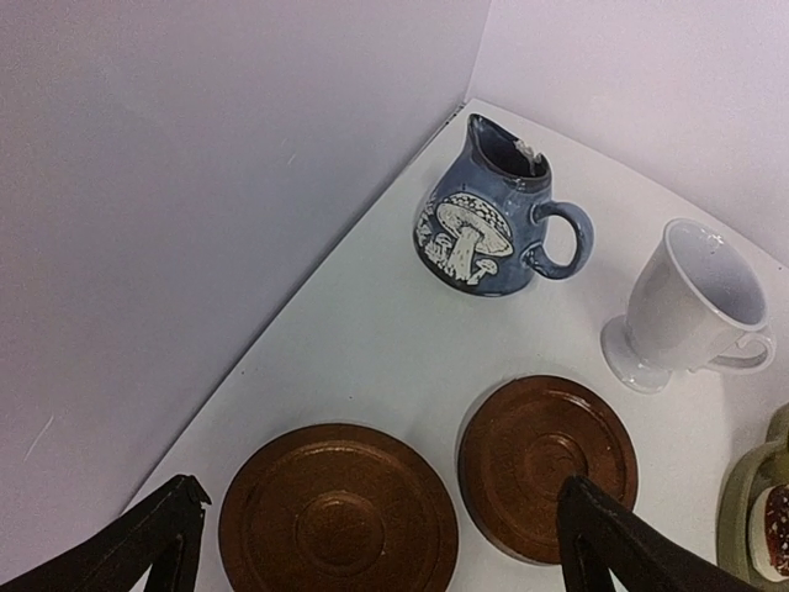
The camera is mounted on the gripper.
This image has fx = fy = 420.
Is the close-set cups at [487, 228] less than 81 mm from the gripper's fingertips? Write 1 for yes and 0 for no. 0
